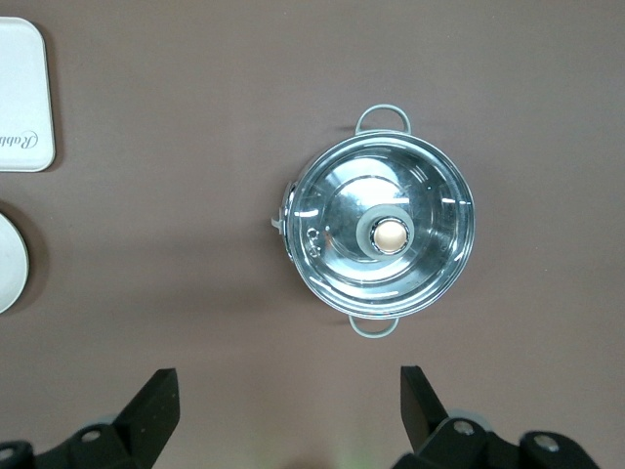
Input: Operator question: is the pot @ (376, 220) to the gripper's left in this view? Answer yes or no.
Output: No.
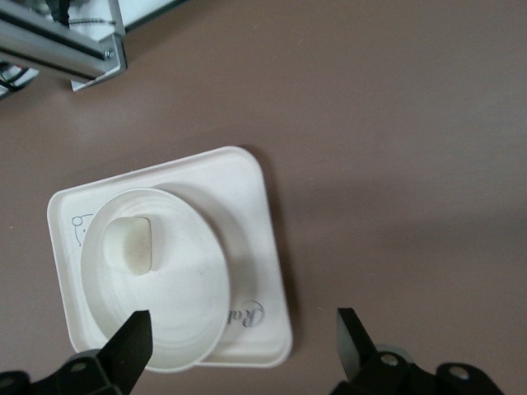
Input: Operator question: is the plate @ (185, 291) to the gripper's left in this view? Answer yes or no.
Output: Yes.
